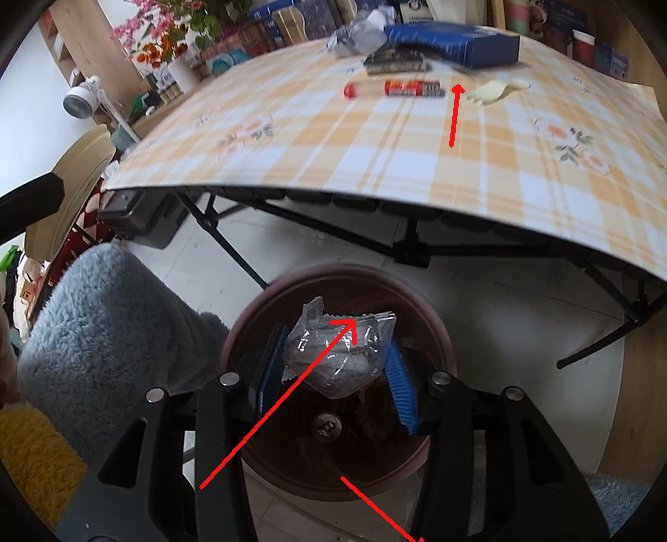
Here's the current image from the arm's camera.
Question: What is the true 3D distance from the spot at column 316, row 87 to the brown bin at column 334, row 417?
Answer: 45cm

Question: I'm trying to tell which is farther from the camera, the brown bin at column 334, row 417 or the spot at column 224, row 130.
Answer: the brown bin at column 334, row 417

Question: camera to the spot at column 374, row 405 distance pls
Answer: 35cm

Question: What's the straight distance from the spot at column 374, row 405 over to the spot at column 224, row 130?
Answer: 42cm

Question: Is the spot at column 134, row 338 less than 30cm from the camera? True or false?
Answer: true

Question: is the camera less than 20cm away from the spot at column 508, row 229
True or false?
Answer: true

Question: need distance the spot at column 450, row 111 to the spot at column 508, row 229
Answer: 11cm

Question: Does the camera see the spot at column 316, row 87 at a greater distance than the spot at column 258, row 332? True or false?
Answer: false

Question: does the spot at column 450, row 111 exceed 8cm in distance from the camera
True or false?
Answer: true

